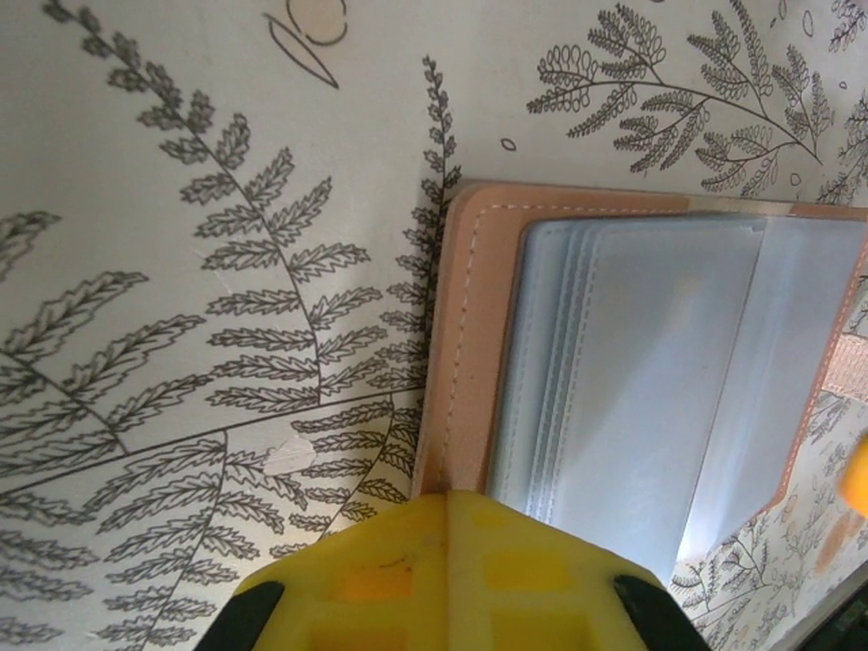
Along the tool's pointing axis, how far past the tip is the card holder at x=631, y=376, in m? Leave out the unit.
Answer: 0.016
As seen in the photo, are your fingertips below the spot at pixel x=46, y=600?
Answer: no
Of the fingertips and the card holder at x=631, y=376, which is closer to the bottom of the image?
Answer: the fingertips
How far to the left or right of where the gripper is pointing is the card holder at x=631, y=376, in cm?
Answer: 3.5 to the right
